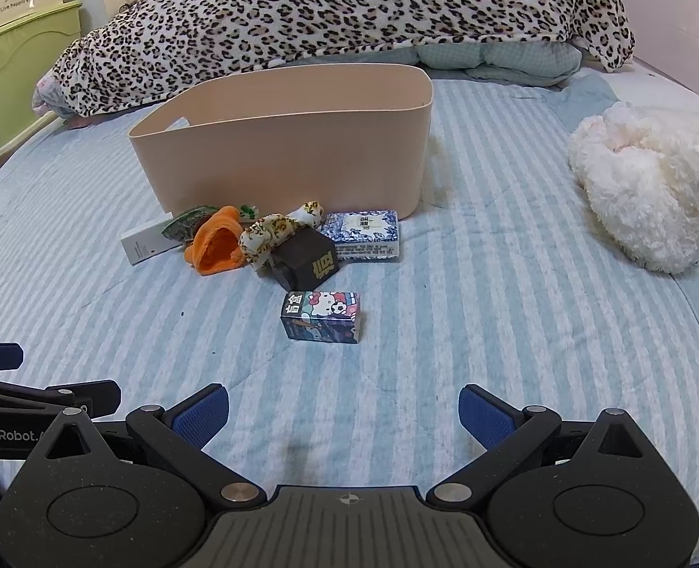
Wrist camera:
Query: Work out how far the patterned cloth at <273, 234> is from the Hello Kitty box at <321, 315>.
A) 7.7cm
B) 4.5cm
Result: A) 7.7cm
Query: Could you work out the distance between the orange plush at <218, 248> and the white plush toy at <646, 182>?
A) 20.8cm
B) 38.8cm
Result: B) 38.8cm
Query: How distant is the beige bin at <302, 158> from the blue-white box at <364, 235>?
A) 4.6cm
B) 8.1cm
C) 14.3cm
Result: B) 8.1cm
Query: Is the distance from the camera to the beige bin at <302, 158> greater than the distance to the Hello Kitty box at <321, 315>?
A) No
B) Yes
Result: B) Yes
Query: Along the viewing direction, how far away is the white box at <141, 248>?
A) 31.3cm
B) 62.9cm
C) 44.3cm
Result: A) 31.3cm
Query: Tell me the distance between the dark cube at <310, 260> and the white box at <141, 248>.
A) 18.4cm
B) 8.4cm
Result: A) 18.4cm
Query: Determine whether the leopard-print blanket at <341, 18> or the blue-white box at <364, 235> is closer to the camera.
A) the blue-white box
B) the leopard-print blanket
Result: A) the blue-white box
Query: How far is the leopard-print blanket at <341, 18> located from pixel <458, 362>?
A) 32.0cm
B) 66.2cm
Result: B) 66.2cm
